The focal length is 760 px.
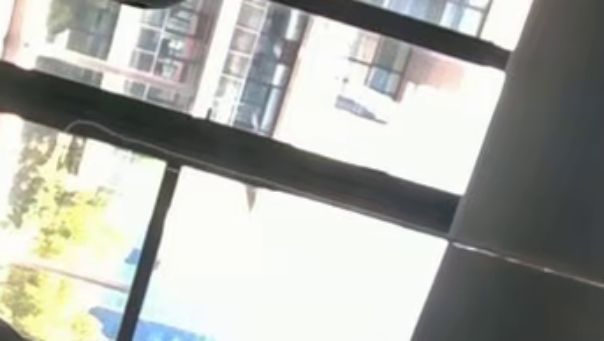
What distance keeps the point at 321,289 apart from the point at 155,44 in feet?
2.462

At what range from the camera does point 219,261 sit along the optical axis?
195.9 cm

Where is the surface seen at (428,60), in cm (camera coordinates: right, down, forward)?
(28.9, -25.6, 181.1)

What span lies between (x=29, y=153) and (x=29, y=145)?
2.3 cm

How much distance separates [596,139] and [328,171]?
0.585 m

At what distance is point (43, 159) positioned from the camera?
6.155 ft

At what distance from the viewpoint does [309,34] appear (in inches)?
71.18

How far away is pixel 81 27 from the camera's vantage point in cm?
179.6

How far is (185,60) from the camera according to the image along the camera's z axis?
1.819 meters

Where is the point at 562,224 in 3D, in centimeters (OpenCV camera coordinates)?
(55.7, 11.7, 170.7)

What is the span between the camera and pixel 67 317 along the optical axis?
2.011 meters

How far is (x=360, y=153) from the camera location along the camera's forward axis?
1863 millimetres

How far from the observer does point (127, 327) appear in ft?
6.581

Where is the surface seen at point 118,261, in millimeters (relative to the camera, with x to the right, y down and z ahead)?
(-487, 240, 1964)

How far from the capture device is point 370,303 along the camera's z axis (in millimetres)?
1987

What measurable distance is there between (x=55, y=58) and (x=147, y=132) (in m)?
0.291

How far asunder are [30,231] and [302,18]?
0.891m

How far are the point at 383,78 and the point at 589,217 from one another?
545mm
